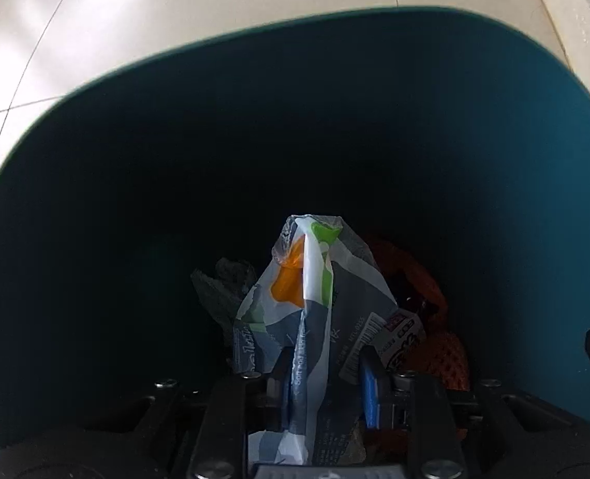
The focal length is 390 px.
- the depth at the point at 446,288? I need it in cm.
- 26.1 centimetres
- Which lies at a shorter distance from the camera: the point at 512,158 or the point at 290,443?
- the point at 290,443
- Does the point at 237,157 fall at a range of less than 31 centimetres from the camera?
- yes
